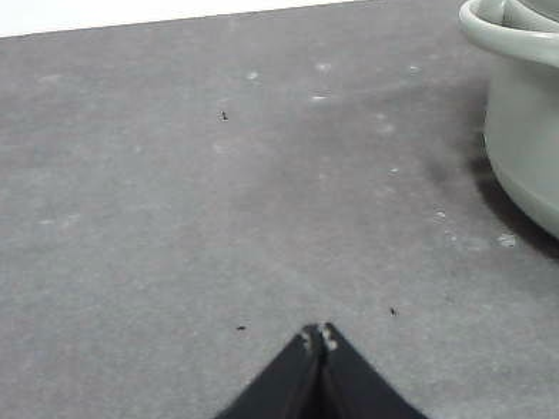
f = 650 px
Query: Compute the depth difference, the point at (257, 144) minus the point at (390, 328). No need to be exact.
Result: 17cm
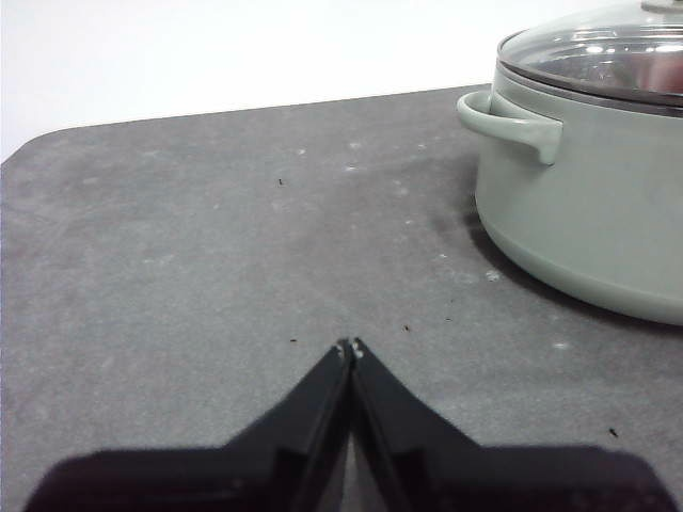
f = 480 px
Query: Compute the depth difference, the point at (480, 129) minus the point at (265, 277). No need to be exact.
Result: -9cm
